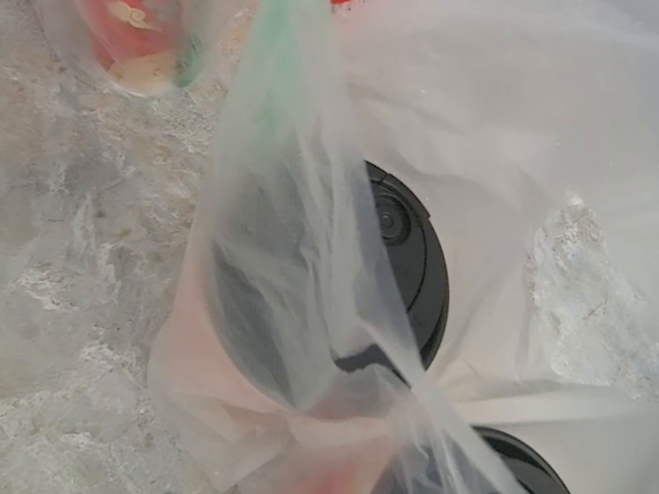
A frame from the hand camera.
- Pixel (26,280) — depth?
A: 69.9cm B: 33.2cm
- B
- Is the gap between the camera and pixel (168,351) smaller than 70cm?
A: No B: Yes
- B
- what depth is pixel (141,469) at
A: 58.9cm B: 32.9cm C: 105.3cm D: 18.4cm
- B
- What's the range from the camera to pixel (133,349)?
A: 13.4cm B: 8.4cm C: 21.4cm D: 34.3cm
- D
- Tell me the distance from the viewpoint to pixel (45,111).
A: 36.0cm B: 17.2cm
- A
